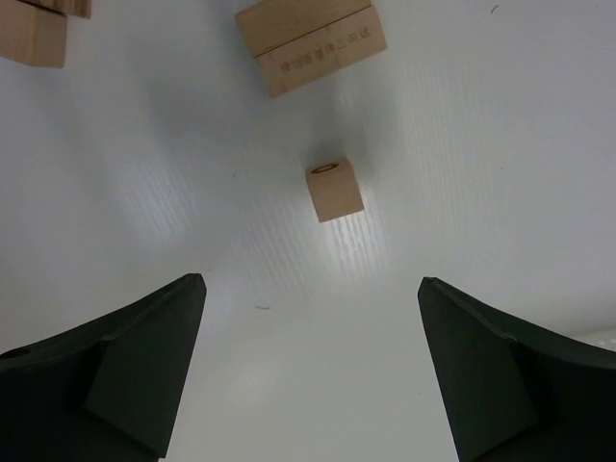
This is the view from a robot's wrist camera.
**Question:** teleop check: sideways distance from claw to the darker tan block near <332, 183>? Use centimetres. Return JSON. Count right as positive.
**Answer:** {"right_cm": 1.4}

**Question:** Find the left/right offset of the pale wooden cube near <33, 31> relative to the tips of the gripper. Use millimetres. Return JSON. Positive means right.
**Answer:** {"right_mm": -144}

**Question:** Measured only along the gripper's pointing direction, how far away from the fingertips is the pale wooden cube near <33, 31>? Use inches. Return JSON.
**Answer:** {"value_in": 5.1}

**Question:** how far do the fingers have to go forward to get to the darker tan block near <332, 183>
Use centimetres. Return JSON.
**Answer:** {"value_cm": 9.4}

